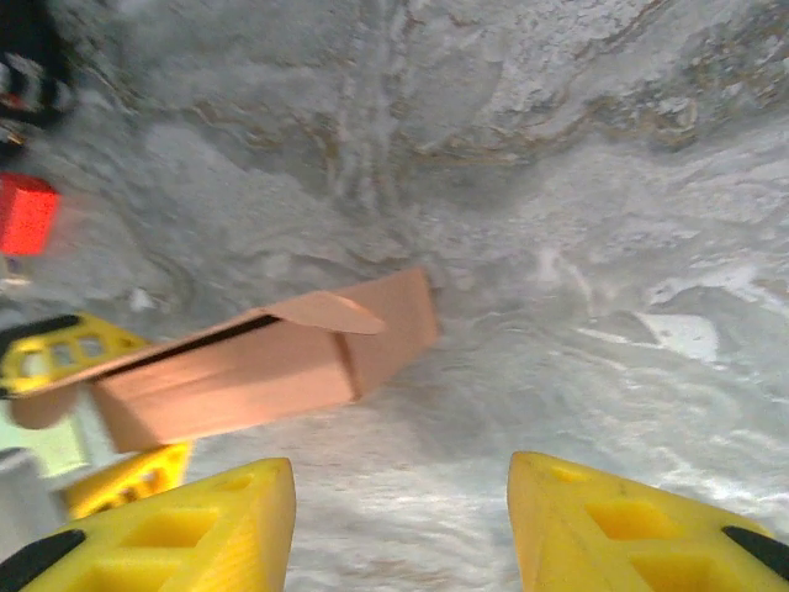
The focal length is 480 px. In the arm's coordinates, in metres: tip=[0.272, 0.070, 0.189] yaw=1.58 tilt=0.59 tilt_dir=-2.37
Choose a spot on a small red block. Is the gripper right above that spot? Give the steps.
Small red block: at (28, 197)
Going straight down, the gripper lands at: (540, 353)
Gap right in the image ≈ -0.392 m
Gap up in the image ≈ 0.113 m
Image right, in the arm's axes = (cos(yaw), sin(yaw)) = (cos(1.58), sin(1.58)) = (-0.009, 1.000)
Image up, in the arm's axes = (-sin(yaw), cos(yaw)) = (-1.000, -0.009)
Move = gap right * image right + gap up * image up = -0.392 * (-0.009, 1.000) + 0.113 * (-1.000, -0.009) = (-0.109, -0.393) m
New position = tip + move = (0.272, 0.070) + (-0.109, -0.393) = (0.163, -0.323) m
Length of the move = sqrt((-0.109)^2 + (-0.393)^2) = 0.408 m
Lined up (within 0.02 m)? 0.408 >= 0.02, so no
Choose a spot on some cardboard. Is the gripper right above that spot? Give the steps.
Cardboard: at (302, 354)
Going straight down, the gripper lands at: (540, 353)
Gap right in the image ≈ -0.071 m
Gap up in the image ≈ 0.012 m
Image right, in the arm's axes = (cos(yaw), sin(yaw)) = (cos(1.58), sin(1.58)) = (-0.009, 1.000)
Image up, in the arm's axes = (-sin(yaw), cos(yaw)) = (-1.000, -0.009)
Move = gap right * image right + gap up * image up = -0.071 * (-0.009, 1.000) + 0.012 * (-1.000, -0.009) = (-0.011, -0.071) m
New position = tip + move = (0.272, 0.070) + (-0.011, -0.071) = (0.261, -0.001) m
Length of the move = sqrt((-0.011)^2 + (-0.071)^2) = 0.072 m
Lined up (within 0.02 m)? 0.072 >= 0.02, so no
